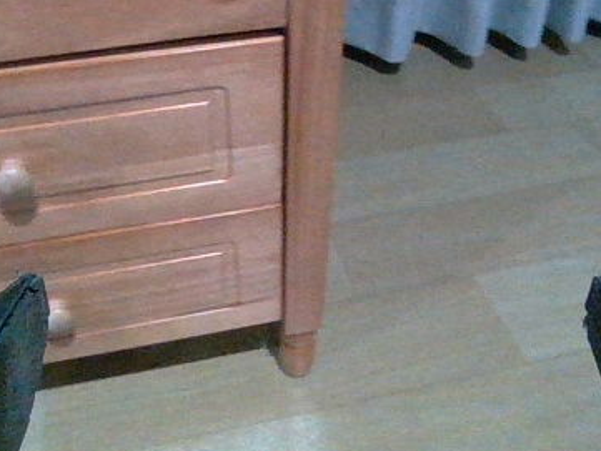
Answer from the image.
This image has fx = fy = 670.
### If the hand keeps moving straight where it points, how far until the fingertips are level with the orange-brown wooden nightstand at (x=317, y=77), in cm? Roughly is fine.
34 centimetres or so.

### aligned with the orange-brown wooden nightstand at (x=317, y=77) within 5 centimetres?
No.

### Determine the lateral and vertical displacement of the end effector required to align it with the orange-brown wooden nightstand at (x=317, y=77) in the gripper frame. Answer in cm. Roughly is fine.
It's 3 centimetres right and 11 centimetres down in the gripper's frame.

